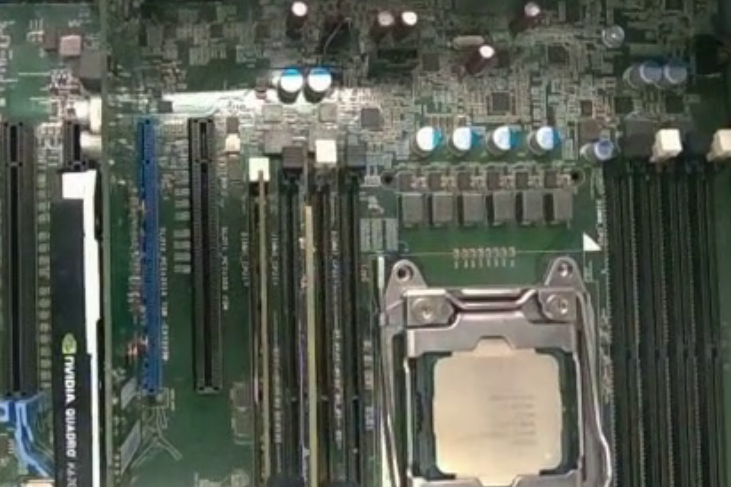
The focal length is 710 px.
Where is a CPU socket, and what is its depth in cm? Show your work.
Location: (495, 411)
Edge pixels: (383, 409), (600, 406)
Size in pixels = sqrt((600 - 383)^2 + (409 - 406)^2) = 217 px
Physical size: about 7.4 cm
Distance from the camera = focal length * physical size / size in pixels = 710 * 7.4 / 217 = 24.2 cm
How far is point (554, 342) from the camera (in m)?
0.235
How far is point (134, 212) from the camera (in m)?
0.201
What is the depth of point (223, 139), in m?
0.240
